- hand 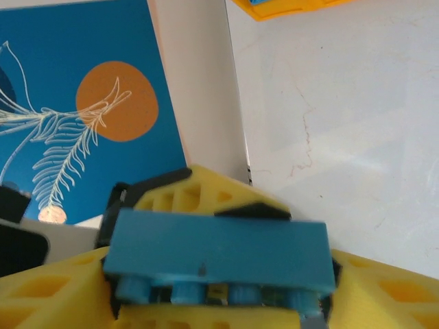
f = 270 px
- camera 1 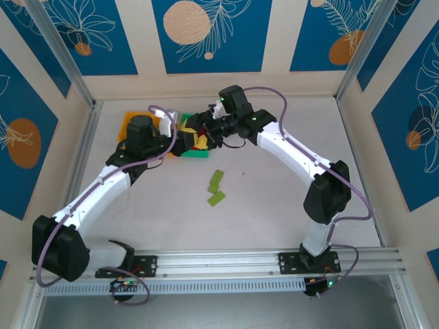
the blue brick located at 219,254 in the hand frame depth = 7.3 centimeters
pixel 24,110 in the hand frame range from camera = 48.2 centimeters
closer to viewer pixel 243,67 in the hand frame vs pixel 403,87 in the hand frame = Pixel 403,87 in the hand frame
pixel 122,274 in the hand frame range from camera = 7.4 centimeters
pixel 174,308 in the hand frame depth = 7.5 centimeters
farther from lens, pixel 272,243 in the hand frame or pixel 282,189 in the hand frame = Pixel 282,189 in the hand frame
